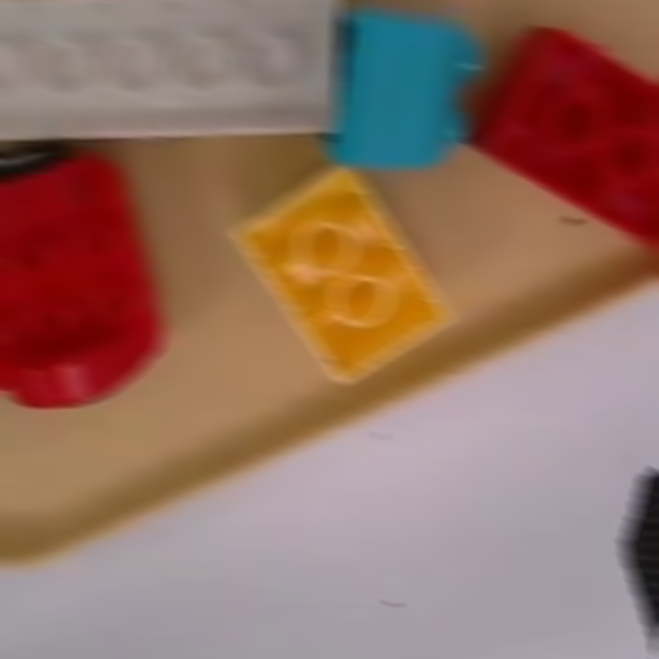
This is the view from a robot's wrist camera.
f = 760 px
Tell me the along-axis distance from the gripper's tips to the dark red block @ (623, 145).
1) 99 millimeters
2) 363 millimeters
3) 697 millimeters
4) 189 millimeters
1
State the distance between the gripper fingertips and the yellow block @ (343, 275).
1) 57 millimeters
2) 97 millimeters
2
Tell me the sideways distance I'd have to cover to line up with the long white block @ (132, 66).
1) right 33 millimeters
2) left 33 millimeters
2
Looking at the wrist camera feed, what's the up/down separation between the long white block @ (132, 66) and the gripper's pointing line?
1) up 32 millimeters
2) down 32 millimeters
1
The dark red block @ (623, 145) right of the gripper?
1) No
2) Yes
2
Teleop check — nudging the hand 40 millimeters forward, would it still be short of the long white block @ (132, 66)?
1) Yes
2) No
1
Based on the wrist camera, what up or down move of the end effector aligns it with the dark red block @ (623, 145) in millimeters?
Up 15 millimeters.
